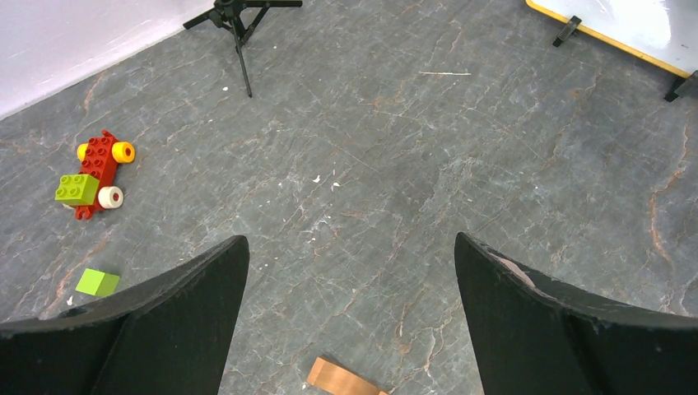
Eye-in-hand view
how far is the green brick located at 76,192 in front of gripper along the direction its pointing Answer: About 18.0 centimetres along the axis.
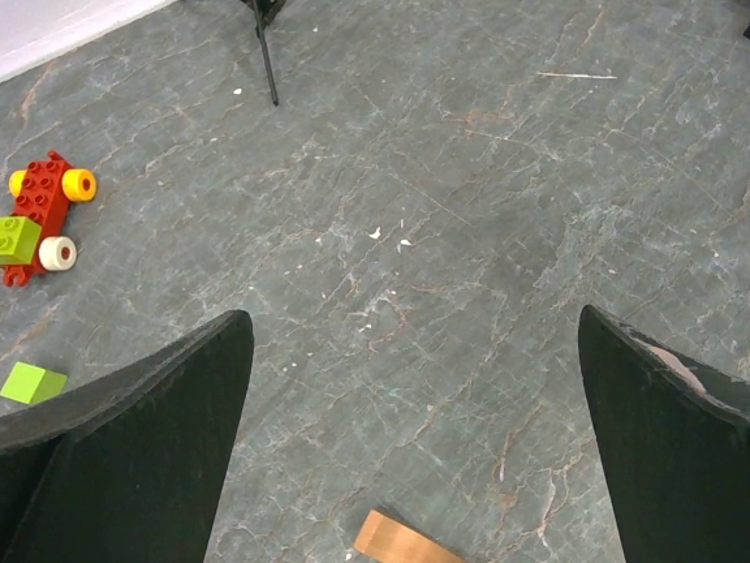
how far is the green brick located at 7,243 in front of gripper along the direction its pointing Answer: About 18.9 centimetres along the axis.
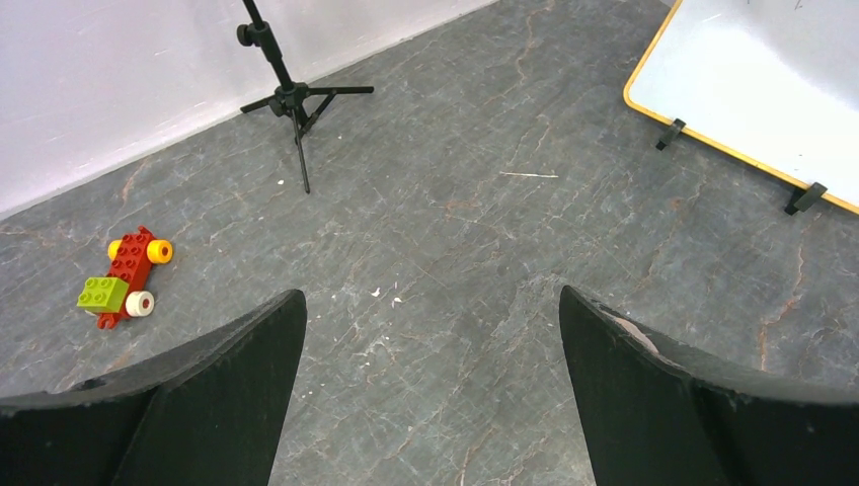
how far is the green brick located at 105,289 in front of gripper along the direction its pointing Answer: About 16.7 centimetres along the axis.
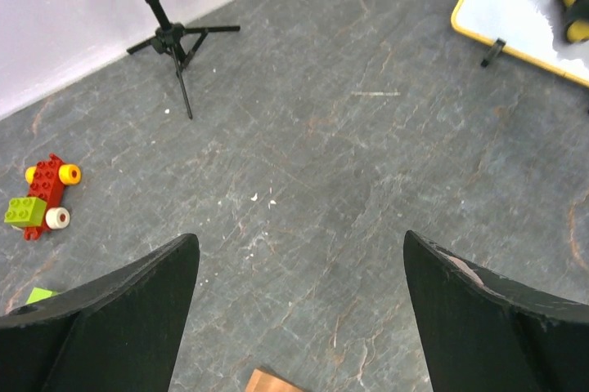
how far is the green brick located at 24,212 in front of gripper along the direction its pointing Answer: About 17.2 centimetres along the axis.
